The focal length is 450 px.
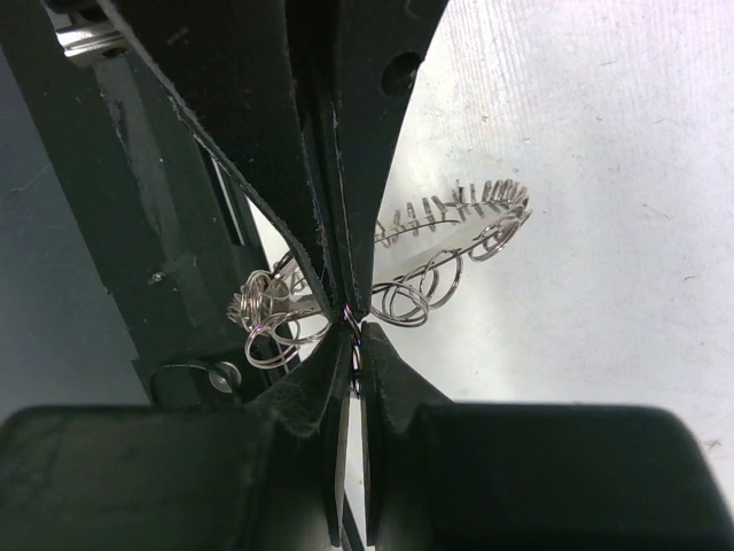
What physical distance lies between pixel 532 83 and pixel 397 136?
0.27 meters

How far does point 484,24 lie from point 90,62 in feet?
0.90

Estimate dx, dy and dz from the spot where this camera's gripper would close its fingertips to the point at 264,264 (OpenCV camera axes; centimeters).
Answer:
(-8.2, -2.7, 23.4)

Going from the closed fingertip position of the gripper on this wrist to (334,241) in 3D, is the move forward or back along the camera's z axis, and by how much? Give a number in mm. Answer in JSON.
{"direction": "back", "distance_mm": 41}

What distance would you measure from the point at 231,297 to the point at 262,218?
0.252ft

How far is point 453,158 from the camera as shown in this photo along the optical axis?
33.3 centimetres

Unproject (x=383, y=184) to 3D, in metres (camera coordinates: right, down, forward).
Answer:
(0.004, -0.020, 0.100)

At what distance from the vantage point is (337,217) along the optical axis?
102mm

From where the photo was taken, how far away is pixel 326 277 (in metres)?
0.12

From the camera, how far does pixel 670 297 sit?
33.8 centimetres

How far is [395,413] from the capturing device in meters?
0.07

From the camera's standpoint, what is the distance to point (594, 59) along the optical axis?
0.993ft

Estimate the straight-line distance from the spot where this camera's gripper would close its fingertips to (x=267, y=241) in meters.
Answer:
0.24

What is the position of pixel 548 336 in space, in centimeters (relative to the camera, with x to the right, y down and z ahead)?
(14.7, 5.0, 35.9)

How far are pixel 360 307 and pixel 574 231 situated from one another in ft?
0.85

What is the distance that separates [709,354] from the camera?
0.34 metres

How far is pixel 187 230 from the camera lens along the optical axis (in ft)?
1.25

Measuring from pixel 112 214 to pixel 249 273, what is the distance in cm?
12.9

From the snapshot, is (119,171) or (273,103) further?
(119,171)

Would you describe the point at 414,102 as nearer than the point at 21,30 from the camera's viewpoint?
Yes

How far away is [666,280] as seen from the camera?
33.5cm

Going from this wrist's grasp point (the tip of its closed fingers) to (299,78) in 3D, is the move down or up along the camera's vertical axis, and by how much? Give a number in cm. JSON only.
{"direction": "up", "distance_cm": 5.2}

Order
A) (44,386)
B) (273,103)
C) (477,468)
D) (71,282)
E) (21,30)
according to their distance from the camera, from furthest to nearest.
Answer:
1. (44,386)
2. (71,282)
3. (21,30)
4. (273,103)
5. (477,468)

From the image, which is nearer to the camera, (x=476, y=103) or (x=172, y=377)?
(x=476, y=103)

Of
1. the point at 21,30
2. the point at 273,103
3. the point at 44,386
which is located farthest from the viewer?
the point at 44,386

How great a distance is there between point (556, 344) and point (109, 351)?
40.1cm

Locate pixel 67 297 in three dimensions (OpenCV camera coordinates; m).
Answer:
(-0.276, 0.022, 0.415)
